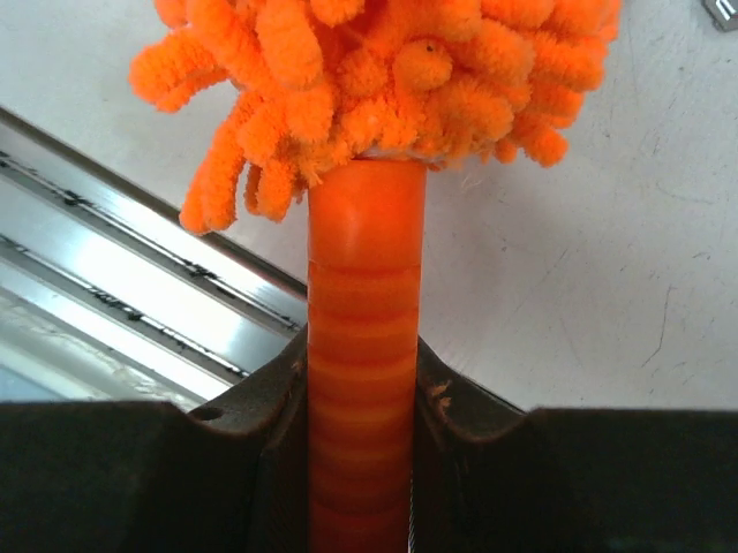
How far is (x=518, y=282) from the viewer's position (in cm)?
19.2

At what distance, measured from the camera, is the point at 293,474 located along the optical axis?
3.14 inches

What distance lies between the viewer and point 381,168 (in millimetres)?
87

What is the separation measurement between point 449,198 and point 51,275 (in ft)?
0.543

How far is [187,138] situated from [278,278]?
6.5 centimetres

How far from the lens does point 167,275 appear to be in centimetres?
18.6

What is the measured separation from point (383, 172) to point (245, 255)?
11.4 centimetres

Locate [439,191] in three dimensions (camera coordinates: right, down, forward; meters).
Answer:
(0.029, -0.036, 0.184)

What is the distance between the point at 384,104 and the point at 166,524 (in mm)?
69

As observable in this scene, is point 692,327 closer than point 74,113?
No

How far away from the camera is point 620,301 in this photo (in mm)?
194

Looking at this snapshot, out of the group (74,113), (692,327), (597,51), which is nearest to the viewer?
(597,51)

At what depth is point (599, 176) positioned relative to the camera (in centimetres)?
18.6

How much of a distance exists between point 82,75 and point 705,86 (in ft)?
0.802

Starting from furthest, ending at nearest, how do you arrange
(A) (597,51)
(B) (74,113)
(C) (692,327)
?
(C) (692,327) > (B) (74,113) > (A) (597,51)

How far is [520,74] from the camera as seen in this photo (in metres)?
0.075

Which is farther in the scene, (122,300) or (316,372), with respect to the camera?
(122,300)

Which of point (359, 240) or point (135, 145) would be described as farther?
point (135, 145)

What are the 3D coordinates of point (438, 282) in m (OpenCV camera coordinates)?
(0.030, 0.001, 0.191)

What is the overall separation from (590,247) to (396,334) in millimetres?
132

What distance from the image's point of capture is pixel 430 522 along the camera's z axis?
0.259 feet

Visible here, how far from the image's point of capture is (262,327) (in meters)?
0.191

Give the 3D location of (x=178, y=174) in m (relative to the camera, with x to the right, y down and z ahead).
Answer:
(-0.075, -0.042, 0.180)
